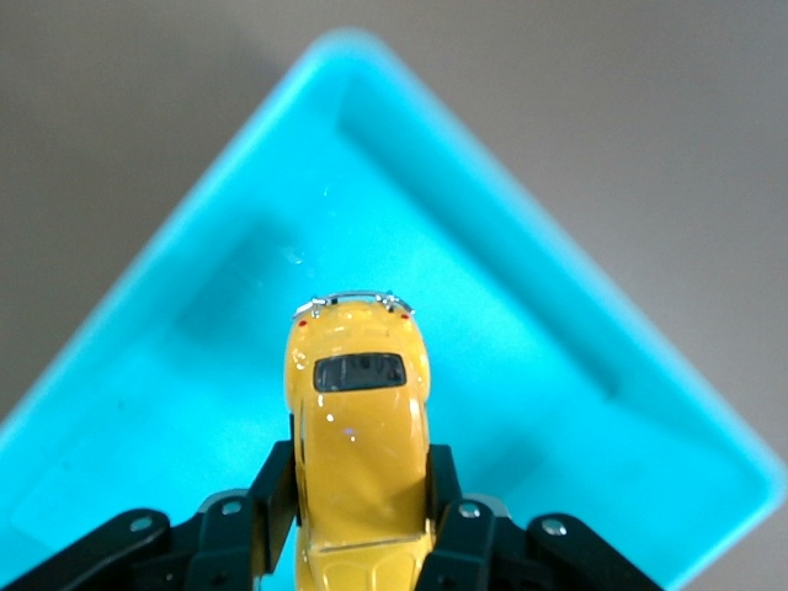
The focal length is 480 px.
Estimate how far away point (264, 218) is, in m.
0.239
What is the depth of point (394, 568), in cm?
13.9
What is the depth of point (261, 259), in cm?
24.5
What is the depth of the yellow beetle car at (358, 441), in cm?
14.1
